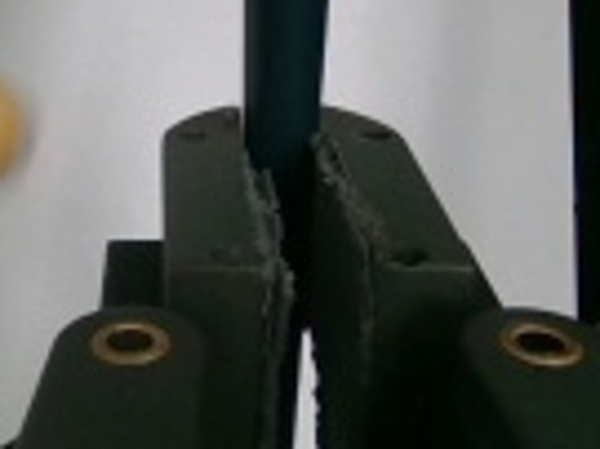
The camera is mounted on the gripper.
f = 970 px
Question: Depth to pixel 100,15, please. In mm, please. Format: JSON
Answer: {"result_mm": 193}

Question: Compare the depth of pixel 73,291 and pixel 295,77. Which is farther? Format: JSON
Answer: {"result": "pixel 73,291"}

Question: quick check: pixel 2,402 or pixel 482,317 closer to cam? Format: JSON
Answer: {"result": "pixel 482,317"}

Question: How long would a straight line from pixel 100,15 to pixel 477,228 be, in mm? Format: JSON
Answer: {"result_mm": 87}

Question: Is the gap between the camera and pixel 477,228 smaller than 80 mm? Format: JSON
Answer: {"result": false}

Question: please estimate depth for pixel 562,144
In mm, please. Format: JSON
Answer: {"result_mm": 203}

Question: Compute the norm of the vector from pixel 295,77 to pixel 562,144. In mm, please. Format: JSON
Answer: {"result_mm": 119}

